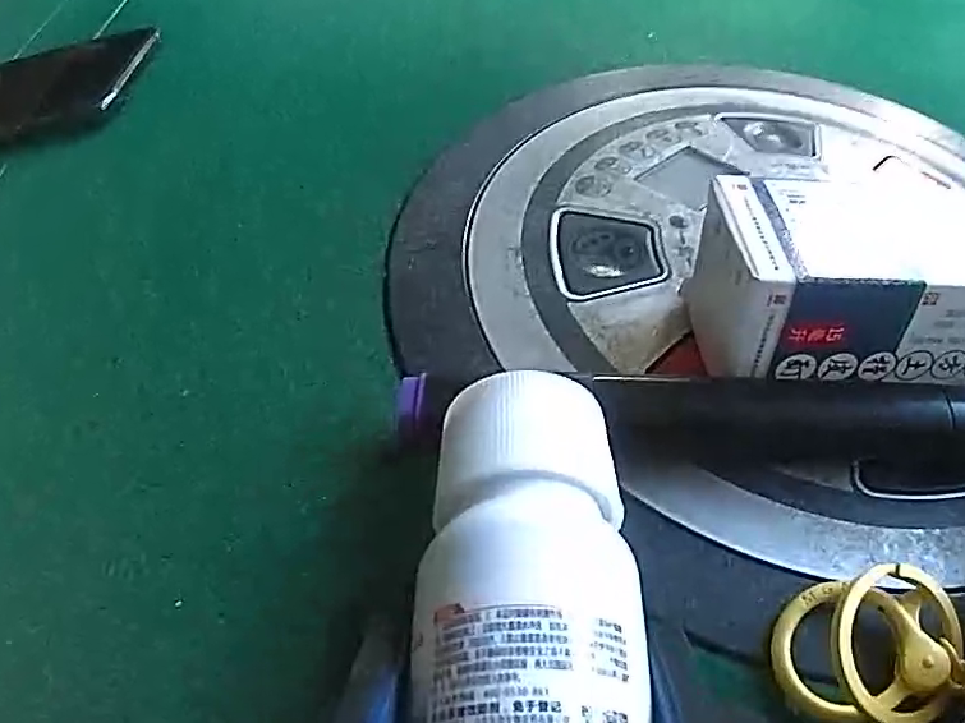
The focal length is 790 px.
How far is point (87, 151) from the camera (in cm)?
23.4
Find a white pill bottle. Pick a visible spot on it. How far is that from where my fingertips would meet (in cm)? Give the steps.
Where the fingertips would meet: at (523, 639), depth ≈ 13.1 cm
White pill bottle: at (529, 703), depth ≈ 8.7 cm
Ahead = object depth - fingertip depth = 8.7 - 13.1 = -4.4 cm
Right of the fingertips ≈ 0.1 cm
Down from the fingertips ≈ -0.4 cm
Distance = √(ahead² + right² + down²) = √((-4.4)² + 0.1² + (-0.4)²) = 4.4 cm
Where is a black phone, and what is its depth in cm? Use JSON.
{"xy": [54, 92], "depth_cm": 24.9}
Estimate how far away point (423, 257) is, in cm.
19.3
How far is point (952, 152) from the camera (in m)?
0.24
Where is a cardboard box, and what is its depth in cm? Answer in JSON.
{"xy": [891, 276], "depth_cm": 13.6}
